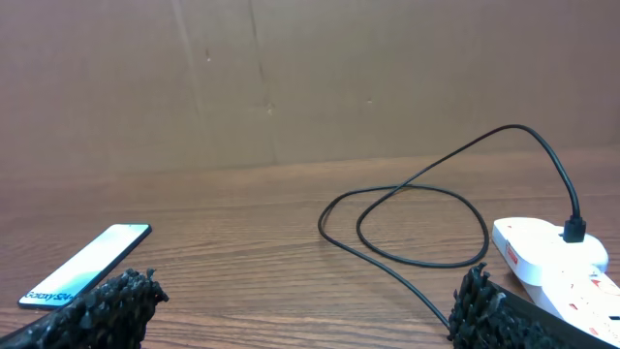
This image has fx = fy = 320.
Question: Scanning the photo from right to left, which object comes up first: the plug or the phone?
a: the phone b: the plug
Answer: b: the plug

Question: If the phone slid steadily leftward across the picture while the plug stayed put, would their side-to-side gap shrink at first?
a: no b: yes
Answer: a: no

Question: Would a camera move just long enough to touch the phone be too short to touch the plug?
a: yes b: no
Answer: b: no

